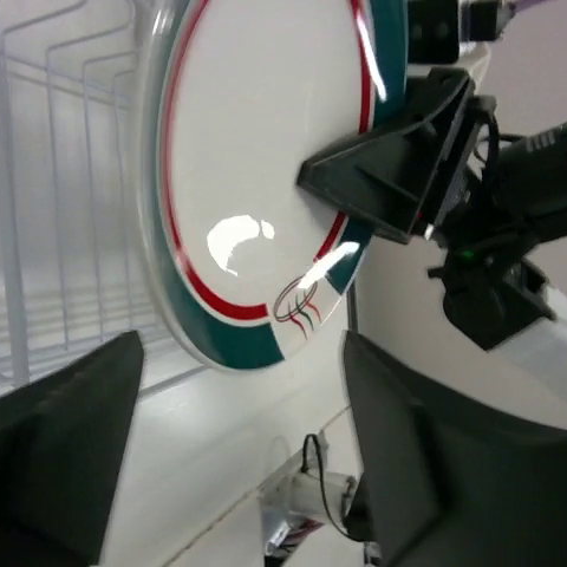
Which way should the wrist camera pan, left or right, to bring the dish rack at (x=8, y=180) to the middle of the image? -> left
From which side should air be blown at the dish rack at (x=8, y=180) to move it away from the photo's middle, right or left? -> right
